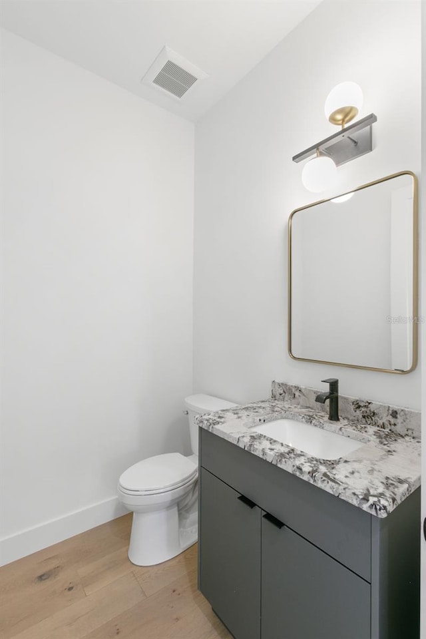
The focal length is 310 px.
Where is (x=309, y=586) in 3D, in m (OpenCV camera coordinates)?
(0.28, 0.77, 0.90)

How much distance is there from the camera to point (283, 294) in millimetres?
1734

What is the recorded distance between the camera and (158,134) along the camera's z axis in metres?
2.27

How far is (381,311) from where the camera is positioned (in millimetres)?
1296

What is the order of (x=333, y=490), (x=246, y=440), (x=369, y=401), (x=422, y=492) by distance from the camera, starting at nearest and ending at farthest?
1. (x=422, y=492)
2. (x=333, y=490)
3. (x=246, y=440)
4. (x=369, y=401)

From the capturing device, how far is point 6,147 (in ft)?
5.54

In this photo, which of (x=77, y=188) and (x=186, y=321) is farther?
(x=186, y=321)

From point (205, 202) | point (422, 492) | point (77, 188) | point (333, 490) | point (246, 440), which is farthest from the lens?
point (205, 202)

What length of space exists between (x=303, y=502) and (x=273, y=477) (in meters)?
0.12

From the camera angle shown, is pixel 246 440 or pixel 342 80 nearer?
pixel 246 440

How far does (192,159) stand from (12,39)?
1230 millimetres

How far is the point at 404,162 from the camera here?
121 centimetres

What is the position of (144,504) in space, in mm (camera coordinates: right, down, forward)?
(-342, 930, 1577)

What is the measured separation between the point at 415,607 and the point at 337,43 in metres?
2.17

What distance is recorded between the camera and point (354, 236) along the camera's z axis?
1.38 metres

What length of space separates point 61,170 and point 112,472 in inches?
75.7

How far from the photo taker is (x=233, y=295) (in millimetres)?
2064

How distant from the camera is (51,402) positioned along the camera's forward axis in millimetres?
1841

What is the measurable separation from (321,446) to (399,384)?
0.40 meters

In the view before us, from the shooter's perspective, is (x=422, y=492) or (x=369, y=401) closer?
(x=422, y=492)

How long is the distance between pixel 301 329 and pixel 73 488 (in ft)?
5.42

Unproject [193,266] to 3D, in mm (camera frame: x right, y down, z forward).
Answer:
(-154, -416, 2469)

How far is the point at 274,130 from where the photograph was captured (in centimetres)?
178
